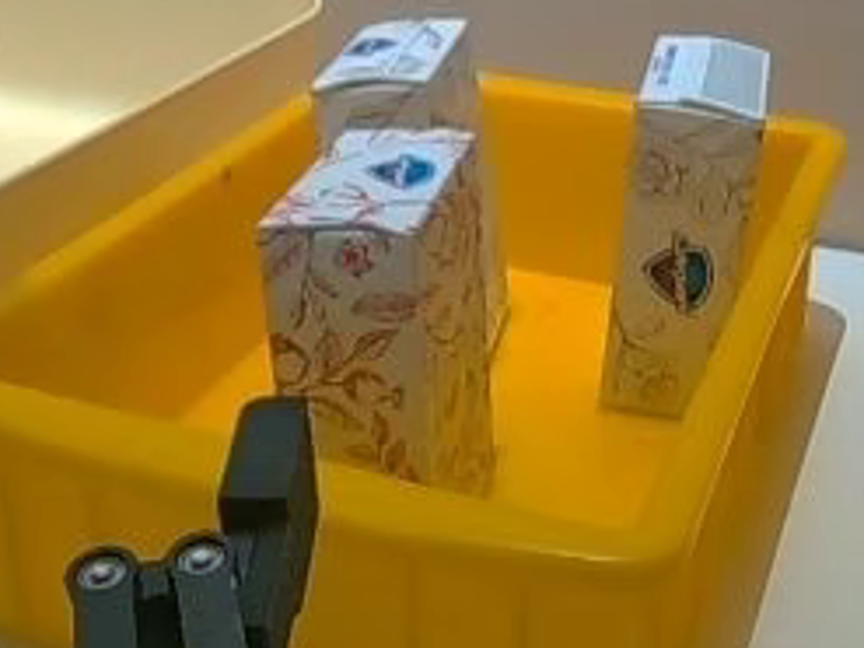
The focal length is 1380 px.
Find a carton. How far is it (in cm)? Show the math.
Pixel: (701, 110)
Edges: (661, 415), (711, 40)
Size in the image = √((711 - 661)² + (415 - 40)²) = 378 px
Actual size ≈ 11.1 cm
Distance = focal length × actual size / size in the image = 1380 × 11.1 / 378 = 40.5 cm
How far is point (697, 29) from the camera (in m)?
0.524
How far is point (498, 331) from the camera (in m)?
0.451
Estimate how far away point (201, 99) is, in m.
0.460
